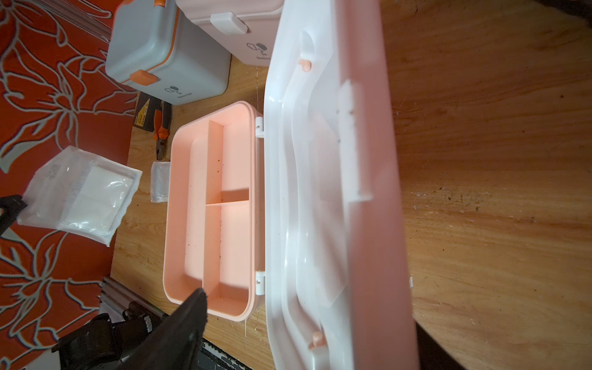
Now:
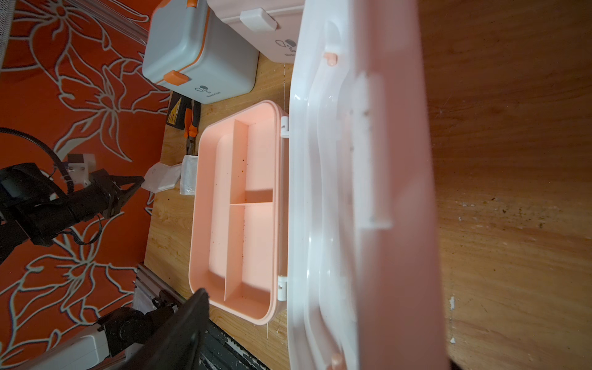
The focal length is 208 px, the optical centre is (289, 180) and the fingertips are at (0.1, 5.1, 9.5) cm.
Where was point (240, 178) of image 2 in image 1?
[216, 178]
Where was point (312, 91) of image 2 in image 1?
[286, 94]
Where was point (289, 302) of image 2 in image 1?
[267, 295]
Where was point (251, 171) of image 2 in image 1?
[227, 171]
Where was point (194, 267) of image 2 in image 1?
[168, 273]
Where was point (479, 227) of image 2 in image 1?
[430, 214]
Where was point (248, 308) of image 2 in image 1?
[226, 307]
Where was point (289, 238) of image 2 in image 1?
[264, 233]
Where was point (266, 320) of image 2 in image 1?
[245, 316]
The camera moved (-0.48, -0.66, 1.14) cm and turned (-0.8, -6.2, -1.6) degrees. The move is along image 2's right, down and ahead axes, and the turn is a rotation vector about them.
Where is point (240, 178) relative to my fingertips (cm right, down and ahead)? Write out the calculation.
In image 1: (216, 178)
Lens distortion: small
Without the rotation = (216, 178) rotated by (0.8, 6.2, 1.6) degrees = (241, 174)
Disparity in y = 174 - 178 = -4 px, too small to triangulate
Depth: about 27.3 cm
Right of the camera = (x - centre x) * depth / focal length = (240 - 289) * 27.3 / 208 = -6.4 cm
Down from the camera = (y - centre y) * depth / focal length = (178 - 180) * 27.3 / 208 = -0.3 cm
Offset = (right, down, depth) - fingertips = (-6.4, -0.3, 27.3) - (0.1, 5.1, 9.5) = (-6.5, -5.4, 17.8) cm
Between the fingers? no
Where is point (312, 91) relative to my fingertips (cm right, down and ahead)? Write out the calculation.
In image 1: (286, 94)
Lens distortion: small
Without the rotation = (286, 94) rotated by (0.8, 6.2, 1.6) degrees = (311, 90)
Disparity in x = 311 - 312 = -1 px, too small to triangulate
Depth: about 19.4 cm
Right of the camera: about 2.1 cm
Down from the camera: about -7.8 cm
Offset = (right, down, depth) - fingertips = (2.1, -7.8, 19.4) - (0.1, 5.1, 9.5) = (2.0, -12.9, 9.9) cm
Between the fingers? no
